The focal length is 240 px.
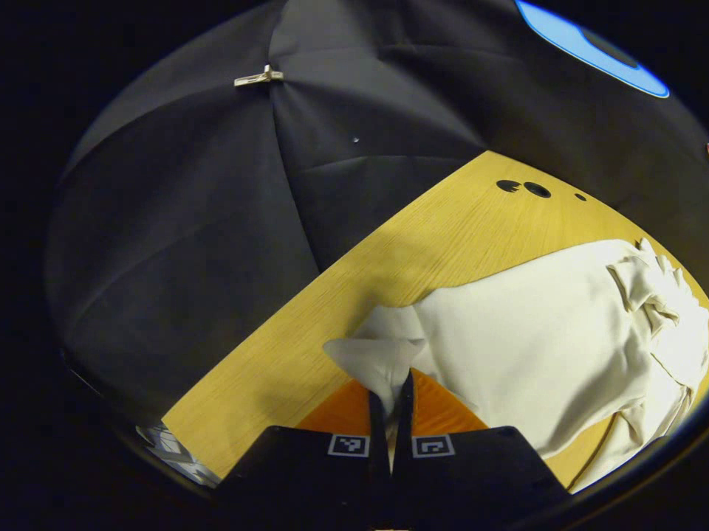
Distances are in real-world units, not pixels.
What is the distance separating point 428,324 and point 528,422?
0.402 ft

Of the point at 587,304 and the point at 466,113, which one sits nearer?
the point at 587,304

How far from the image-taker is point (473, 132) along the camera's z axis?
0.389 m

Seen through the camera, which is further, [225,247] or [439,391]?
[225,247]

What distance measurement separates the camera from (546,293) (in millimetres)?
168

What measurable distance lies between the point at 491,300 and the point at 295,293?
0.500 metres

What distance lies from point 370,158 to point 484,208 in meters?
0.318

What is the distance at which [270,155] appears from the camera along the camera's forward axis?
0.420 m

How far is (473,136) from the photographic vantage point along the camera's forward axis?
0.397m

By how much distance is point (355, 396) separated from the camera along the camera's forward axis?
103 mm

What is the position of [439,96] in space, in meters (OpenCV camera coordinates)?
(0.151, -0.402, 0.346)

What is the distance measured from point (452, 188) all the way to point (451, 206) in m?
0.058

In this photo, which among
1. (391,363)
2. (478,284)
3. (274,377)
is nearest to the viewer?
(391,363)

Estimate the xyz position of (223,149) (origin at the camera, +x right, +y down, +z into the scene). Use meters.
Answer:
(-0.270, -0.255, 0.361)

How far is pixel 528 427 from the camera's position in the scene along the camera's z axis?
0.095 m

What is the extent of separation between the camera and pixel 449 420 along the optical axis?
7.4cm

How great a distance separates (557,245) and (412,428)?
293 millimetres

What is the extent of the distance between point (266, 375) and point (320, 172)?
1.515 feet

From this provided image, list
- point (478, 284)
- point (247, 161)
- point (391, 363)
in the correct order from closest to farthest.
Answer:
point (391, 363) < point (478, 284) < point (247, 161)

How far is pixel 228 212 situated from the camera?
43.2cm

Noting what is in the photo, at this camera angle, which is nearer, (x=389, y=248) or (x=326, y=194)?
(x=389, y=248)

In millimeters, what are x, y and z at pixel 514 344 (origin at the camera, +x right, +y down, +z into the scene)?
(122, 70, 144)

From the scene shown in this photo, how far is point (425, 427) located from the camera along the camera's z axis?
0.235 feet
